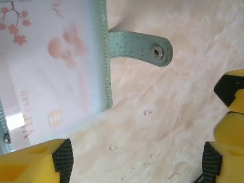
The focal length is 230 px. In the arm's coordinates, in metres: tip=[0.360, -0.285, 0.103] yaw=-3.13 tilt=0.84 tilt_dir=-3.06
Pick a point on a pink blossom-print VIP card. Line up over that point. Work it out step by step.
Pink blossom-print VIP card: at (41, 66)
Going straight down, the gripper lands at: (43, 89)
Gap right in the picture ~ 0.001 m
Gap up in the picture ~ 0.016 m
Picture right, in the arm's axes = (cos(yaw), sin(yaw)) = (cos(-3.13), sin(-3.13)) = (-1.000, -0.012)
Picture up, in the arm's axes = (-sin(yaw), cos(yaw)) = (0.012, -1.000)
Move = gap right * picture right + gap up * picture up = 0.001 * (-1.000, -0.012) + 0.016 * (0.012, -1.000) = (-0.001, -0.016) m
Target = tip + move = (0.360, -0.285) + (-0.001, -0.016) = (0.359, -0.301) m
Distance to move = sqrt((-0.001)**2 + (-0.016)**2) = 0.016 m
Lined up before the move (within 0.02 m)? 0.016 < 0.02, so yes
